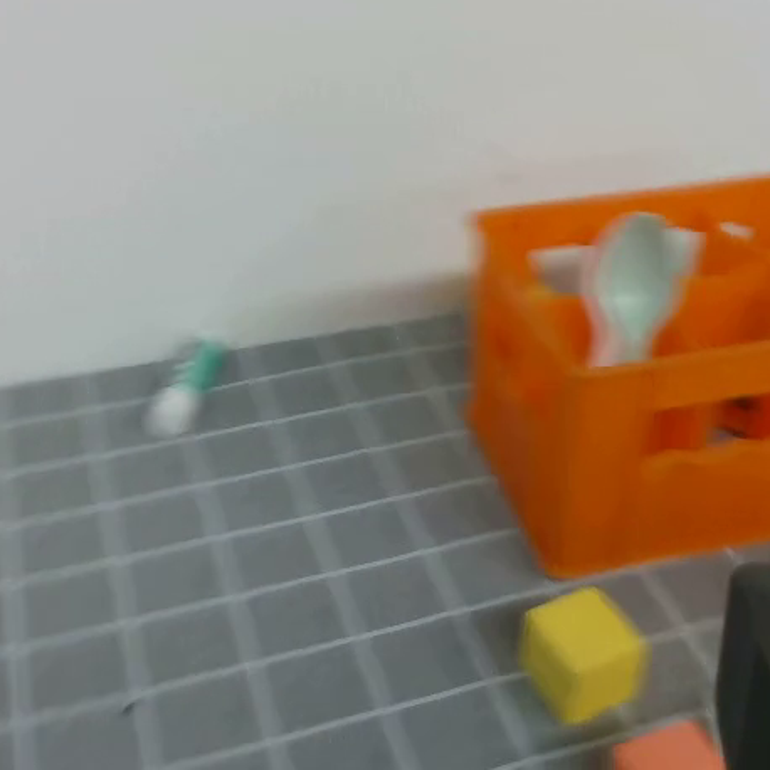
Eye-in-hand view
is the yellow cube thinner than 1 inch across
No
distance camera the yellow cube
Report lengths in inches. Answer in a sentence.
The camera is 16.1 inches from the yellow cube.
